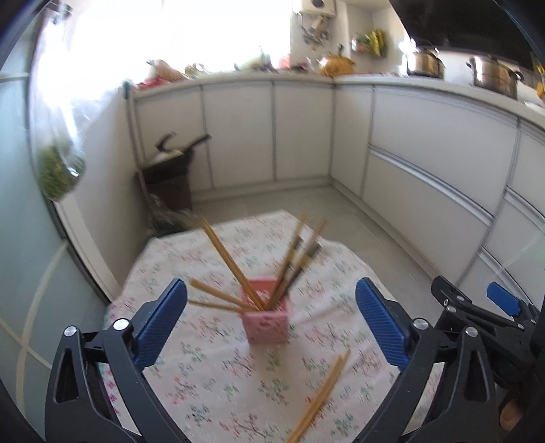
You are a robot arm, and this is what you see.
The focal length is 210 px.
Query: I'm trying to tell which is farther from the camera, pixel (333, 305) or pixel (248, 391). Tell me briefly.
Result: Pixel (333, 305).
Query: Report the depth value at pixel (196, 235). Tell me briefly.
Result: Roughly 0.573 m.
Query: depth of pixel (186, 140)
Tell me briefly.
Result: Looks like 1.067 m.
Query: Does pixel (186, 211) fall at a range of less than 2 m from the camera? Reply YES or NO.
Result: YES.
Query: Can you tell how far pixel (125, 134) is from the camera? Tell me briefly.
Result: I'd say 0.787 m.
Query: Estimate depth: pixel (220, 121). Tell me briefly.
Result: 1.066 m from the camera.
